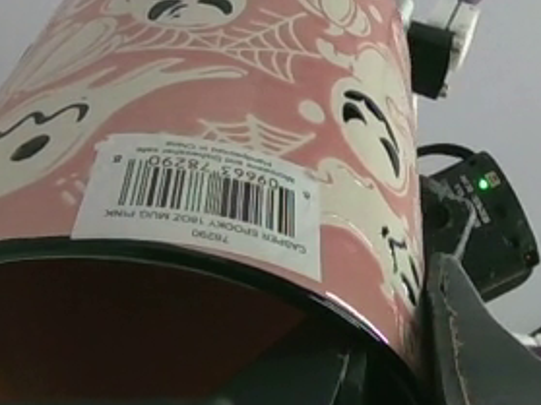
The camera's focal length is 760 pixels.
Q: the depth at the spot at (272, 148)? (Unit: m) Tell me briefly.
A: 0.113 m, roughly.
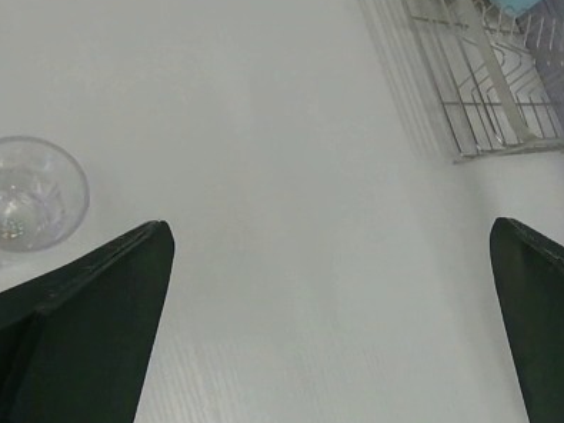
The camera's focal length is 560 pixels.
Q: the depth at the spot at (529, 380)? (Unit: m) Tell me briefly.
A: 0.119 m, roughly.
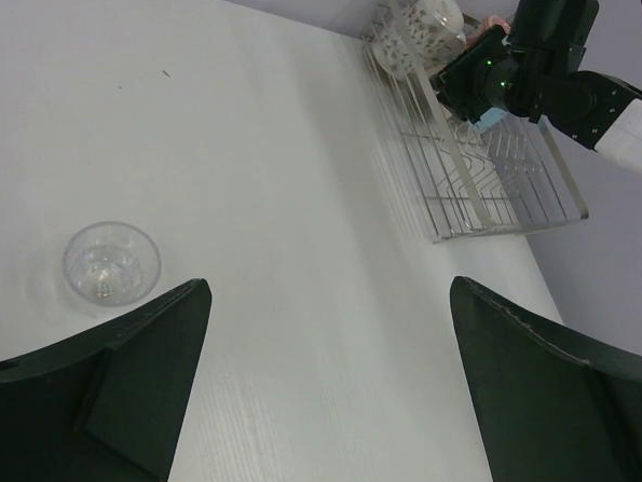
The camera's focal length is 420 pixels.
Q: the depth at the spot at (66, 458)? (Unit: m) Tell me briefly.
A: 0.072 m, roughly.
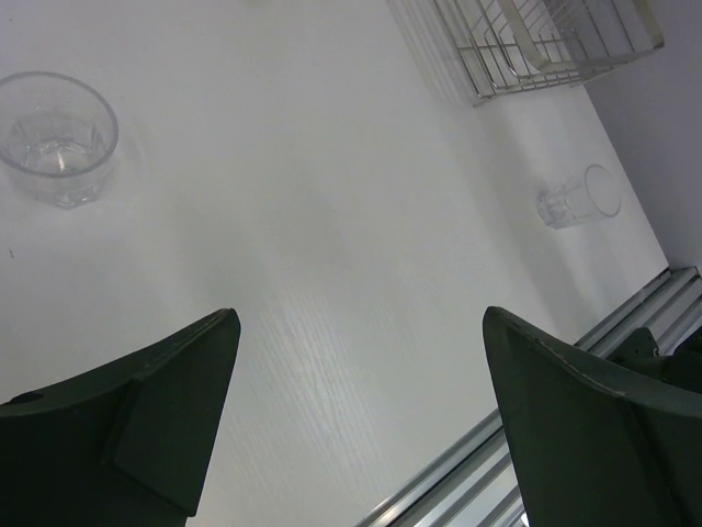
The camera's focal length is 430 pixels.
Q: the depth at the spot at (478, 273)? (Unit: m) Tell me briefly.
A: 0.453 m, roughly.
